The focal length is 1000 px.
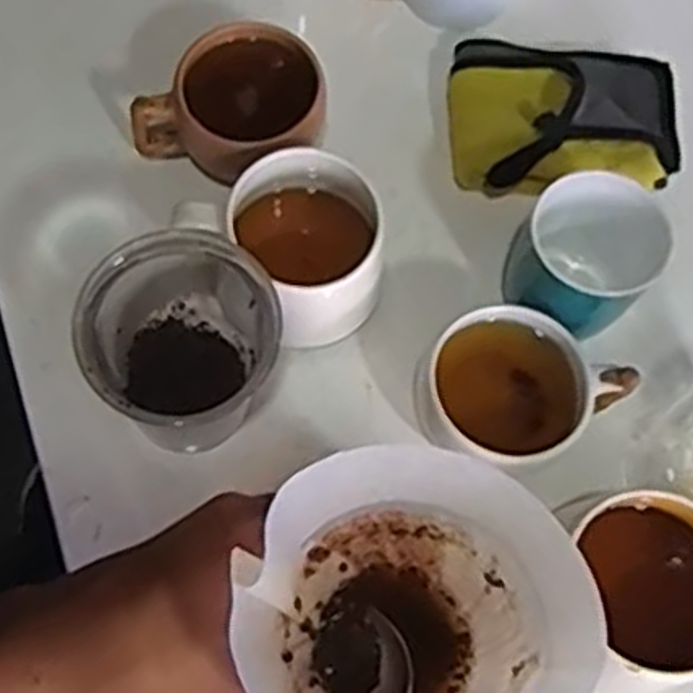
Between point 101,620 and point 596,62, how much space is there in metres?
0.417

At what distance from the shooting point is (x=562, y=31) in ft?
2.113

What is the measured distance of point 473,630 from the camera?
14.60 inches

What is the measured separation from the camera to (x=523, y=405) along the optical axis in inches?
20.39

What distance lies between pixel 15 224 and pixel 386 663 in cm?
32.6

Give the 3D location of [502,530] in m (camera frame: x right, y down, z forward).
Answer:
(0.051, 0.062, 0.350)

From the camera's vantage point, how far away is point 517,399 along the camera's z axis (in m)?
0.520

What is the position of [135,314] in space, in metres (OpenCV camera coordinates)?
(-0.111, -0.016, 0.508)

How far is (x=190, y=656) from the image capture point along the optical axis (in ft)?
1.159

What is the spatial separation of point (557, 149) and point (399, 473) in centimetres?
28.2

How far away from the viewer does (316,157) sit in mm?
501

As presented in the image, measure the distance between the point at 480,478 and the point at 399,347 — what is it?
212 millimetres

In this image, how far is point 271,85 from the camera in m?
0.536

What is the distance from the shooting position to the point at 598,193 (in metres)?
0.499

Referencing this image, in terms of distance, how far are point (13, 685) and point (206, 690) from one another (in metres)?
0.069

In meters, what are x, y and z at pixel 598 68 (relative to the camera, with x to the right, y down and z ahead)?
(0.139, -0.157, 0.583)

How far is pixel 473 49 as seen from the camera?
59.1 cm
